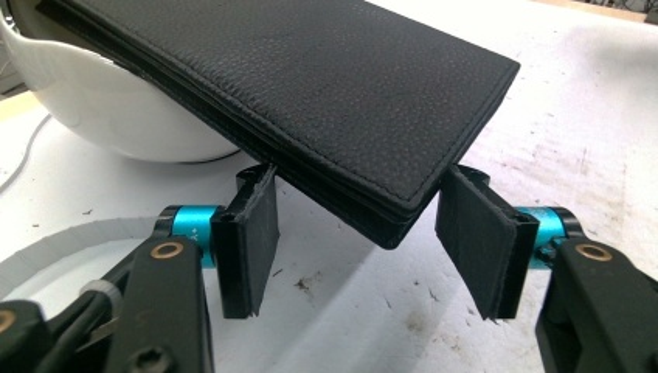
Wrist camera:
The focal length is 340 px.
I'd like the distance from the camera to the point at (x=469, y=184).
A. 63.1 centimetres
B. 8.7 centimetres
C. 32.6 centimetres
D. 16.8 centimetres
B. 8.7 centimetres
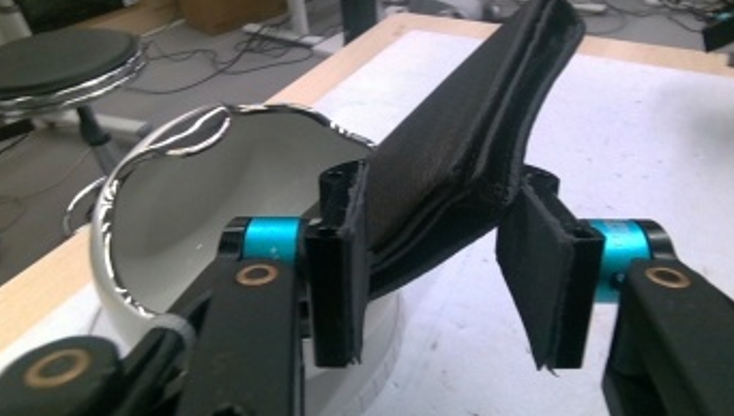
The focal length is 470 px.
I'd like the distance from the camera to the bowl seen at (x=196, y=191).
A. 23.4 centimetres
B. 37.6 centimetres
A. 23.4 centimetres
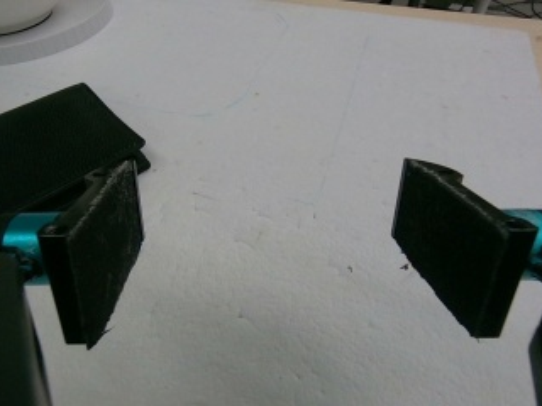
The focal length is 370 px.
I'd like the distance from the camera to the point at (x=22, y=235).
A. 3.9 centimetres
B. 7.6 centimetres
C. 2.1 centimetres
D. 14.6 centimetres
B. 7.6 centimetres
